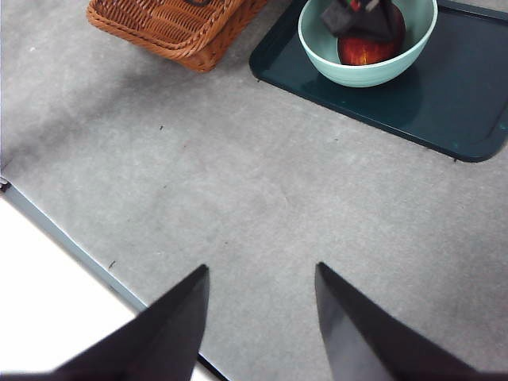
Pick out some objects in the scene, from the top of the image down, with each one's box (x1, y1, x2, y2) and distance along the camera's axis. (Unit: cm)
1. light green bowl: [298, 0, 438, 87], 35.9 cm
2. brown wicker basket: [87, 0, 267, 72], 35.9 cm
3. dark green tray: [250, 0, 508, 162], 32.5 cm

